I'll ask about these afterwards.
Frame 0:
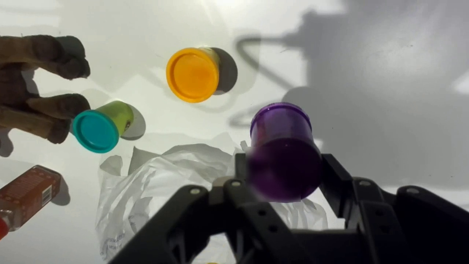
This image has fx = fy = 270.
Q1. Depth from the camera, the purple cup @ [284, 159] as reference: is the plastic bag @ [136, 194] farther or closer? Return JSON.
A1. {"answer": "farther"}

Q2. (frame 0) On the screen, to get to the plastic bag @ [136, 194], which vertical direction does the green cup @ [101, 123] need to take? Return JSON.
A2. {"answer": "down"}

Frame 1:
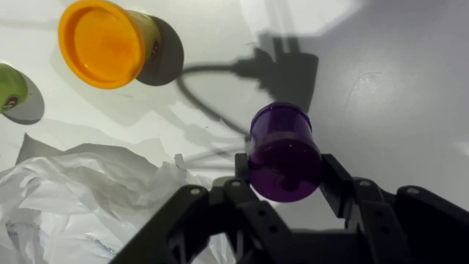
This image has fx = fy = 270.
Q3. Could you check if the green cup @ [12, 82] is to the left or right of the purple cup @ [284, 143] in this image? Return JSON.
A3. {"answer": "left"}

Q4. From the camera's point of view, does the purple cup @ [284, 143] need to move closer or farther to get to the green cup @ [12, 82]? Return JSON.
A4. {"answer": "farther"}

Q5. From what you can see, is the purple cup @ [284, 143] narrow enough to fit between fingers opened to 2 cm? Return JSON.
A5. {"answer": false}

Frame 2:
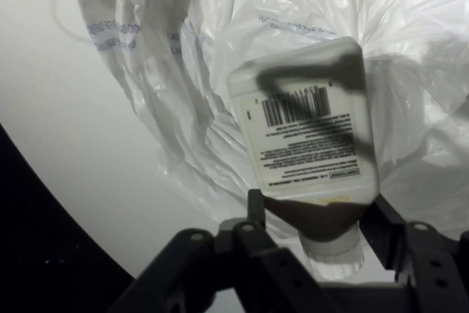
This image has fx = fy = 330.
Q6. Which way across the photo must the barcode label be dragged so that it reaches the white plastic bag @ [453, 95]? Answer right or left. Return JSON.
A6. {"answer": "right"}

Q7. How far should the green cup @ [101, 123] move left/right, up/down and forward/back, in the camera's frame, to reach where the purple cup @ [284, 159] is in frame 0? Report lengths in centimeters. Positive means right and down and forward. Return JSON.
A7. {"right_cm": 17.4, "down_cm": 2.5, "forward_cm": -15.0}

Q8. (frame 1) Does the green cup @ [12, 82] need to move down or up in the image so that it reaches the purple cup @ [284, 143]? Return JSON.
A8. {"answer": "down"}

